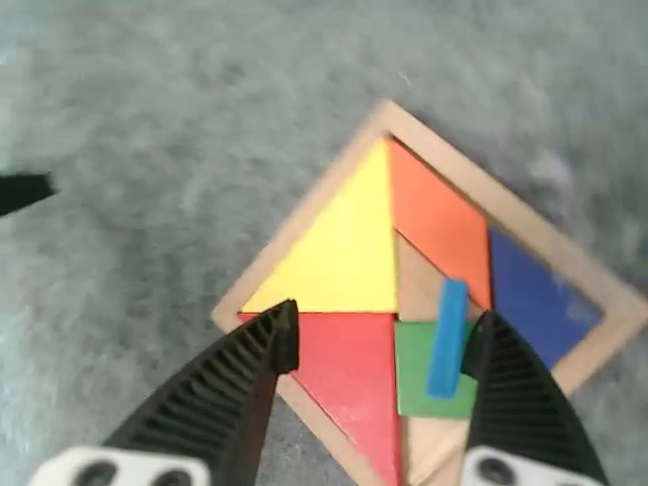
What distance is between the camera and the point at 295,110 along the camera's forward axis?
0.212m

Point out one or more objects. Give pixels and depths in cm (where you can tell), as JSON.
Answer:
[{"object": "square wooden tray", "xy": [303, 210], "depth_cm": 20.2}, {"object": "green square", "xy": [420, 386]}, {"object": "red triangle", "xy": [348, 370], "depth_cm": 18.9}]

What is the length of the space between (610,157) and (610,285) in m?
0.045

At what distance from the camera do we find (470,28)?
0.602ft

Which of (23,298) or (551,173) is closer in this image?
(551,173)

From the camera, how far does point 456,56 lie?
0.608ft

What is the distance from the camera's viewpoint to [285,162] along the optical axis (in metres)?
0.214

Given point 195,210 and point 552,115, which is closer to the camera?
point 552,115

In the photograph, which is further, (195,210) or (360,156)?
(195,210)

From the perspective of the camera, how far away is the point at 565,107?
0.560 ft

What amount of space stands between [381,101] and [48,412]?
26.1cm

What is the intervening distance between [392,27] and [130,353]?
0.686 feet

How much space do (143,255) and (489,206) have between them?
176mm

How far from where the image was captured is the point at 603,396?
6.47 inches

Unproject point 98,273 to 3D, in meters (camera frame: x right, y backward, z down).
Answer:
(-0.124, -0.261, 0.021)

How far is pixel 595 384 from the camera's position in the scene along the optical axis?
165 mm

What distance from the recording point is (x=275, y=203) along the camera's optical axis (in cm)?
21.5

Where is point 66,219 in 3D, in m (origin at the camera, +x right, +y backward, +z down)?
(-0.149, -0.273, -0.011)
